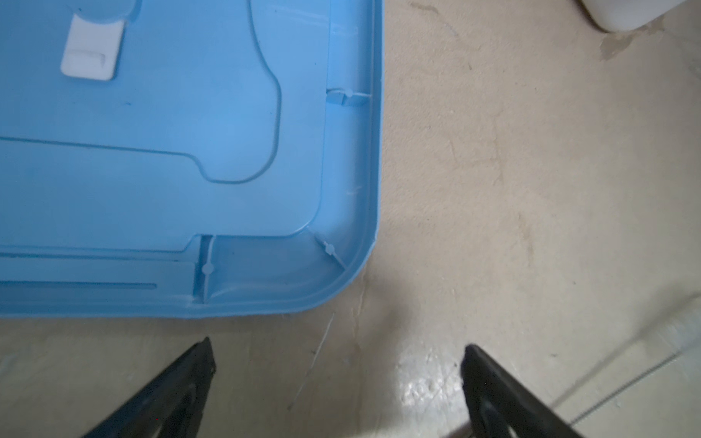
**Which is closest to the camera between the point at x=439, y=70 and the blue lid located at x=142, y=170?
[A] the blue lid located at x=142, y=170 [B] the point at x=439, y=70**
A

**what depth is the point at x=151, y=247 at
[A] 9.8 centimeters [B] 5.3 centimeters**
A

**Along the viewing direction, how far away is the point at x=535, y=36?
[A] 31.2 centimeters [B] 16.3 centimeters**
B

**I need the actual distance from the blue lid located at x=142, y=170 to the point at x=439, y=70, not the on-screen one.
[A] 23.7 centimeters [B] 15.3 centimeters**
B

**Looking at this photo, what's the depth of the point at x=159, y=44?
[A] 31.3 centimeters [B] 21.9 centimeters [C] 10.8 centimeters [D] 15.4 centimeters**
C

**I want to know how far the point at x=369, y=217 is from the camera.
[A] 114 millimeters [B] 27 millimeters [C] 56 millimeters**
A

